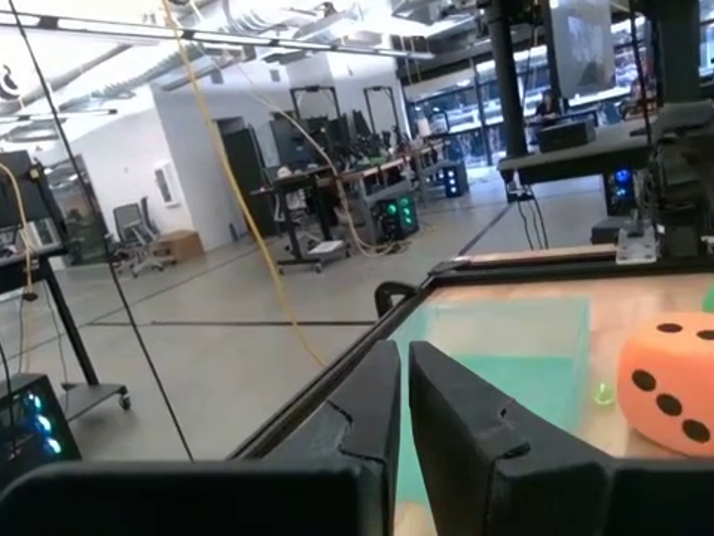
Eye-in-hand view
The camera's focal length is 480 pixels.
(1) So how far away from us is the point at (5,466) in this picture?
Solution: The depth is 1.968m.
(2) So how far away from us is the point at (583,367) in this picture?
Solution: The depth is 0.476m.
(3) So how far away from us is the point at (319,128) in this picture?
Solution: The depth is 4.838m.
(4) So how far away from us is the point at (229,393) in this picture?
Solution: The depth is 2.536m.
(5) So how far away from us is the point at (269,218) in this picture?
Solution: The depth is 5.621m.
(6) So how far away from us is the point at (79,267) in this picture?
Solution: The depth is 6.059m.
